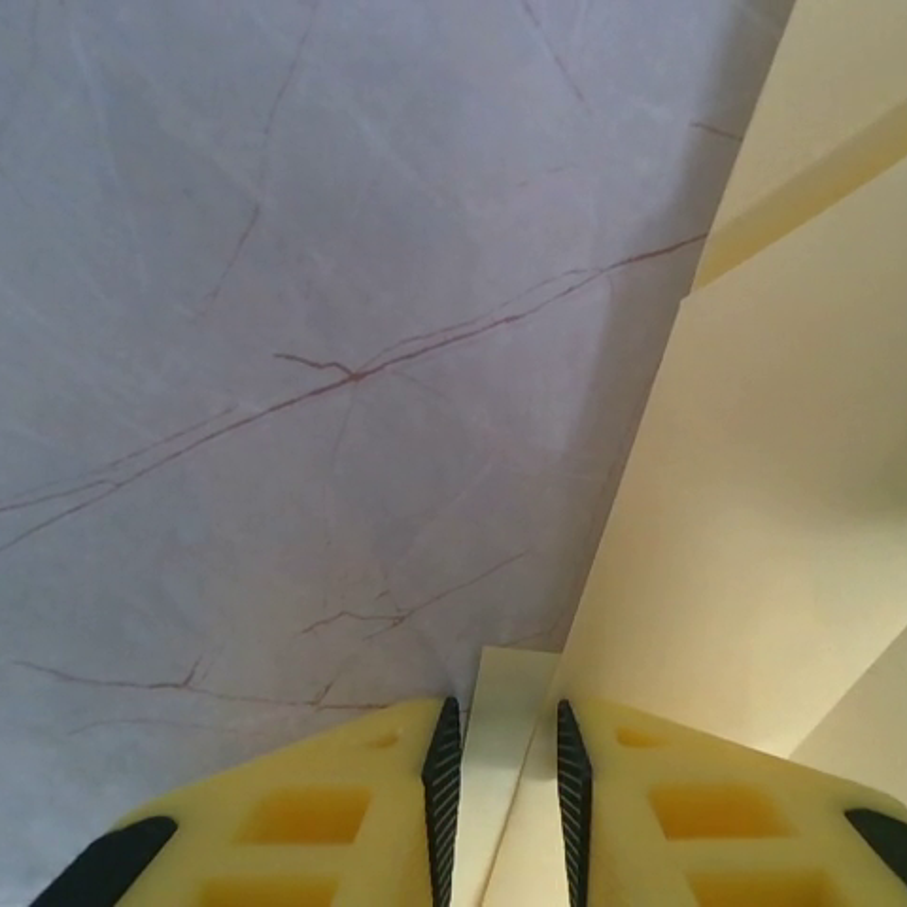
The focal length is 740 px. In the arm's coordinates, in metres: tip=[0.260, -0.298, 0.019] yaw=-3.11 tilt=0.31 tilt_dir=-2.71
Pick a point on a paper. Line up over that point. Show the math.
Paper: pixel (853, 473)
Going straight down, the gripper lands at: (504, 729)
Error right in the image: about 0.041 m
Error up in the image: about 0.033 m
Image right, in the arm's axes = (cos(yaw), sin(yaw)) = (cos(-3.11), sin(-3.11)) = (-1.000, -0.032)
Image up, in the arm's axes = (-sin(yaw), cos(yaw)) = (0.032, -1.000)
Move = error right * image right + error up * image up = 0.041 * (-1.000, -0.032) + 0.033 * (0.032, -1.000) = (-0.040, -0.034) m
Target = tip + move = (0.260, -0.298) + (-0.040, -0.034) = (0.220, -0.332) m
Length of the move = sqrt((-0.040)^2 + (-0.034)^2) = 0.052 m
Lined up before the move (within 0.02 m)? 0.052 >= 0.02, so no
